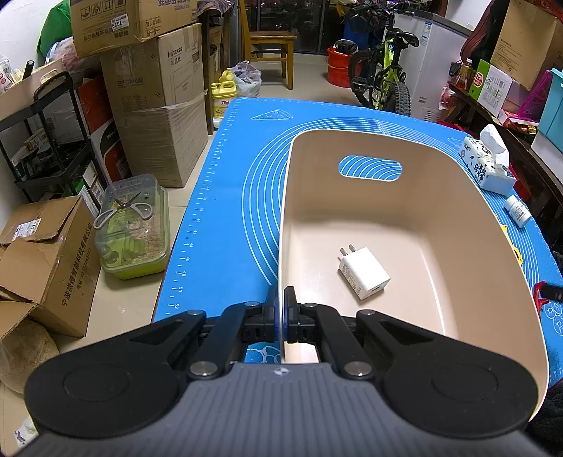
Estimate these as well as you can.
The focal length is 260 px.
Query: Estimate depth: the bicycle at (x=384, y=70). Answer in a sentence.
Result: The bicycle at (x=384, y=70) appears at a camera distance of 36.6 inches.
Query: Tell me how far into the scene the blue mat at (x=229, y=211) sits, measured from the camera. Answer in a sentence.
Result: Seen from the camera, the blue mat at (x=229, y=211) lies at a depth of 13.3 inches.
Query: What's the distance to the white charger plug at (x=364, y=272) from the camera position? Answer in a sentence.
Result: The white charger plug at (x=364, y=272) lies at roughly 10.2 inches from the camera.
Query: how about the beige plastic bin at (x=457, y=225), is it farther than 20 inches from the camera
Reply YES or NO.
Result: NO
